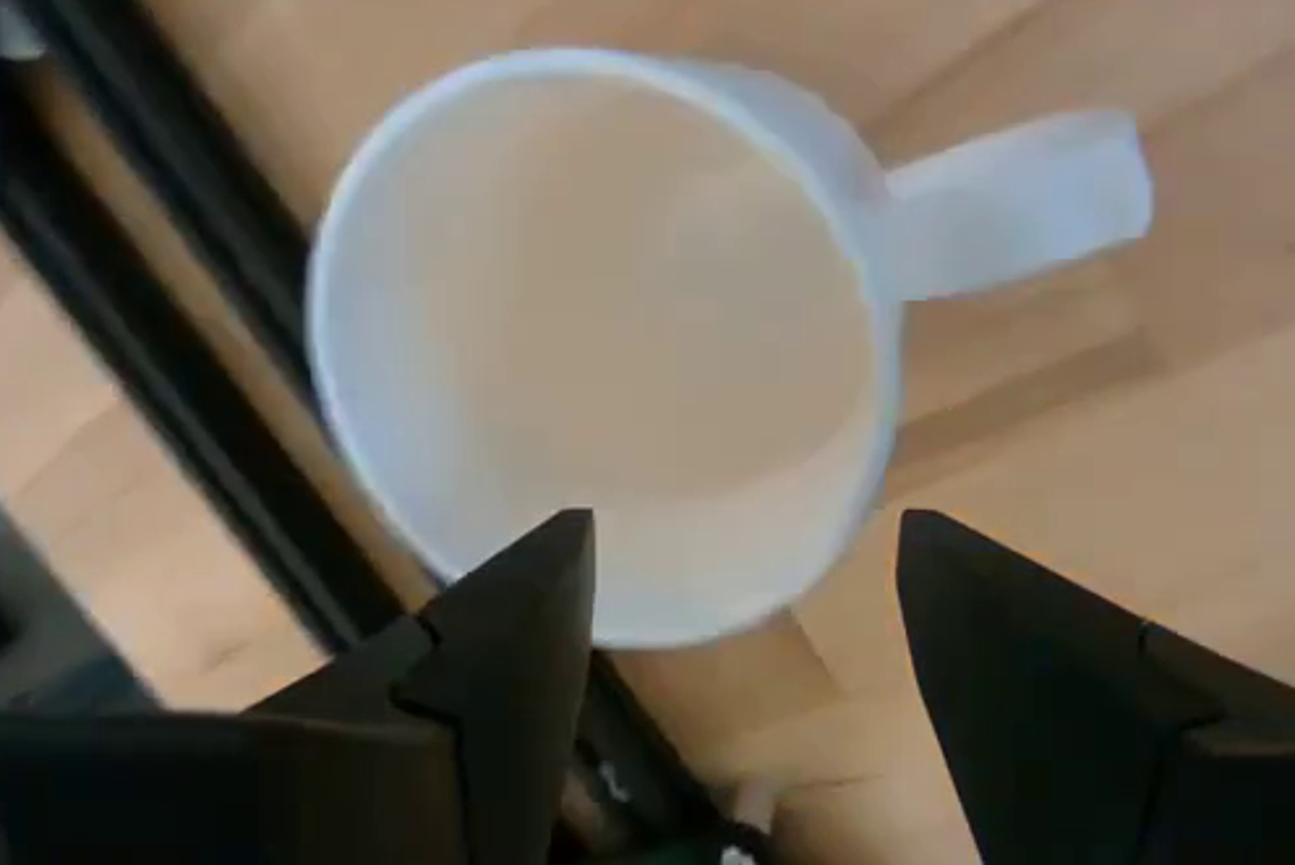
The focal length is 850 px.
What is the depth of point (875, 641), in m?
0.204
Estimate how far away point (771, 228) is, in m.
0.171
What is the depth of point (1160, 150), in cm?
15.3
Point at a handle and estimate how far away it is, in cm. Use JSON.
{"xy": [1027, 199], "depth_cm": 15.9}
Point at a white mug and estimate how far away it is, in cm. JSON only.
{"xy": [625, 260], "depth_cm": 17.7}
